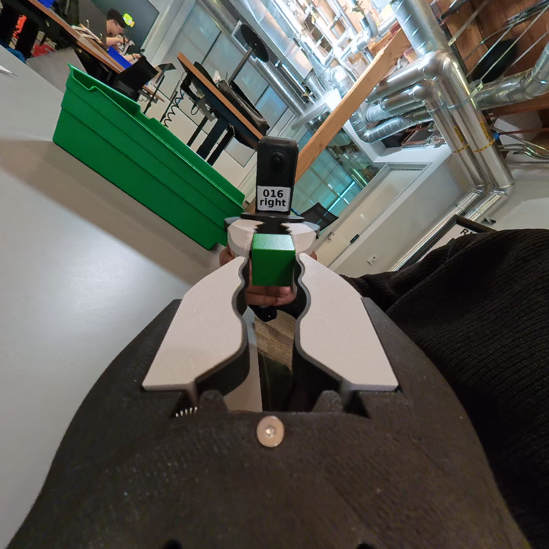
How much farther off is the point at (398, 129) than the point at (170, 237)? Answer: 2.855 m
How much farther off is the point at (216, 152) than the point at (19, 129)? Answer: 2.191 m
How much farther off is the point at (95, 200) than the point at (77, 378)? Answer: 0.154 m
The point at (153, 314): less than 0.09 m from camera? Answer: no
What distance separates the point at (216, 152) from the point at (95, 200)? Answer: 2.548 m
